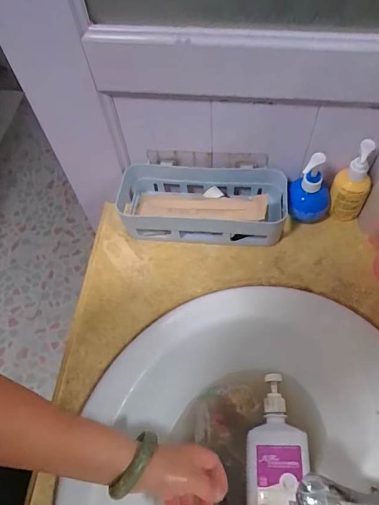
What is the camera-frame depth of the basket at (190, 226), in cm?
58.9
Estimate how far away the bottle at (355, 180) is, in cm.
55.6
